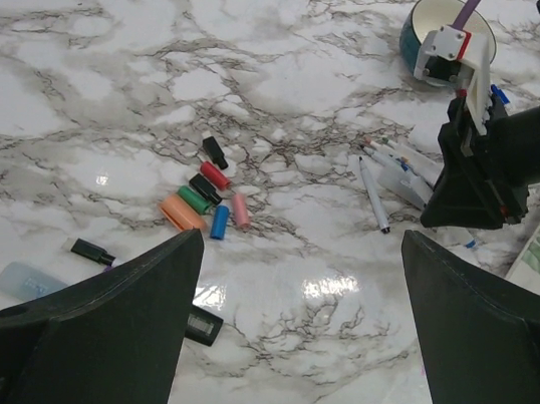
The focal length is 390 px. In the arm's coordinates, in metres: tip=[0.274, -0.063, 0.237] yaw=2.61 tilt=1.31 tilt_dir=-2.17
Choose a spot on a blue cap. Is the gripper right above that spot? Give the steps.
Blue cap: at (221, 215)
Where the gripper would land: (246, 311)
Error right in the picture ≈ -0.030 m
Error up in the picture ≈ 0.083 m
Picture right, in the arm's axes = (cos(yaw), sin(yaw)) = (cos(2.61), sin(2.61)) = (-0.862, 0.507)
Picture up, in the arm's axes = (-sin(yaw), cos(yaw)) = (-0.507, -0.862)
Move = error right · picture right + error up · picture up = -0.030 · (-0.862, 0.507) + 0.083 · (-0.507, -0.862) = (-0.016, -0.087) m
Goal = tip + move = (0.274, -0.063) + (-0.016, -0.087) = (0.258, -0.150) m
Distance to move = √((-0.016)² + (-0.087)²) = 0.088 m
Lined up (within 0.02 m)? 0.088 ≥ 0.02, so no
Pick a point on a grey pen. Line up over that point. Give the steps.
Grey pen: at (379, 212)
Where the gripper would land: (246, 311)
Error right in the picture ≈ 0.127 m
Error up in the picture ≈ 0.103 m
Picture right, in the arm's axes = (cos(yaw), sin(yaw)) = (cos(2.61), sin(2.61)) = (-0.862, 0.507)
Picture up, in the arm's axes = (-sin(yaw), cos(yaw)) = (-0.507, -0.862)
Move = error right · picture right + error up · picture up = 0.127 · (-0.862, 0.507) + 0.103 · (-0.507, -0.862) = (-0.162, -0.024) m
Goal = tip + move = (0.274, -0.063) + (-0.162, -0.024) = (0.112, -0.087) m
Distance to move = √((-0.162)² + (-0.024)²) = 0.164 m
Lined up before the move (within 0.02 m)? 0.164 ≥ 0.02, so no
